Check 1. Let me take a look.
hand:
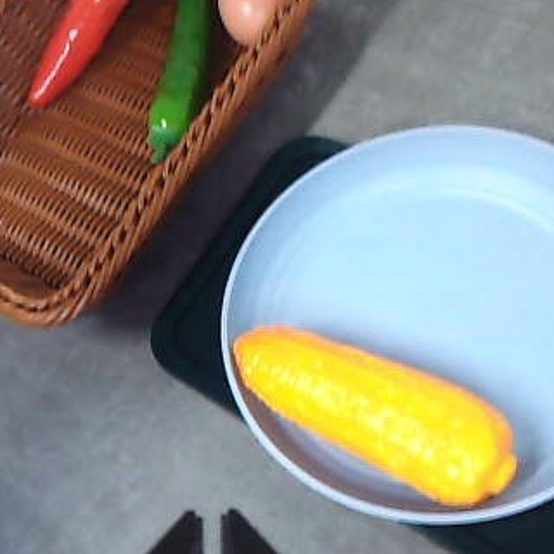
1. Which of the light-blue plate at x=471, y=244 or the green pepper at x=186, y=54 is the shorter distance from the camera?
light-blue plate
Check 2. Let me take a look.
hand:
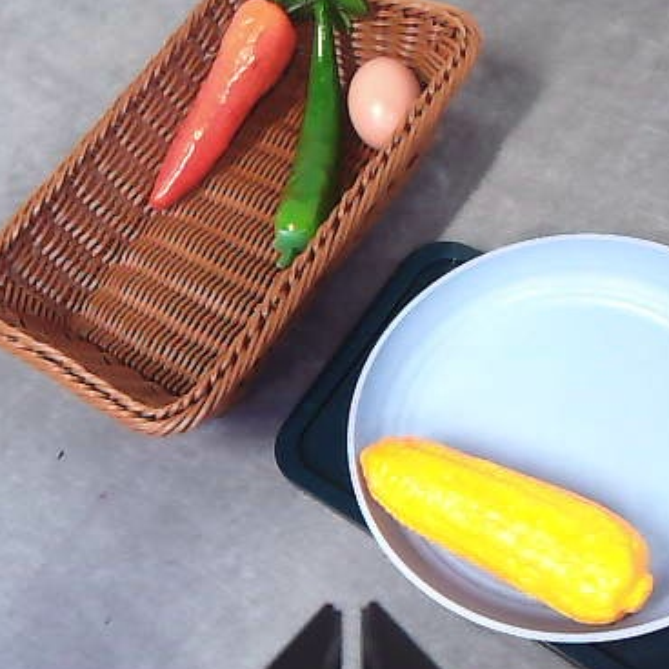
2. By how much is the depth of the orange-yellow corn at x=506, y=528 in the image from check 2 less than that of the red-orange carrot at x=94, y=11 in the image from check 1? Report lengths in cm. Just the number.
15.4
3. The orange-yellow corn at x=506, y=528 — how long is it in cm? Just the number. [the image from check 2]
13.6
